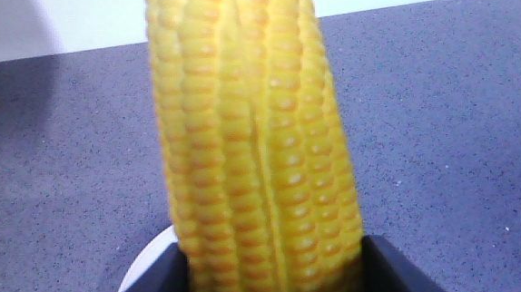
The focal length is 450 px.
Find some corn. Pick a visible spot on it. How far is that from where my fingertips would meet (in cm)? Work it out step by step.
Where the fingertips would meet: pixel (274, 267), depth: about 12.0 cm
Corn: pixel (266, 218), depth: about 9.3 cm
Forward = object depth - fingertip depth = 9.3 - 12.0 = -2.7 cm
Right of the fingertips: about -0.2 cm
Down from the fingertips: about -1.7 cm
Distance = sqrt(forward^2 + right^2 + down^2) = sqrt((-2.7)^2 + (-0.2)^2 + (-1.7)^2) = 3.2 cm
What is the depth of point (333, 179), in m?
0.099
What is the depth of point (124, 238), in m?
0.475
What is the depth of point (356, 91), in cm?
51.8
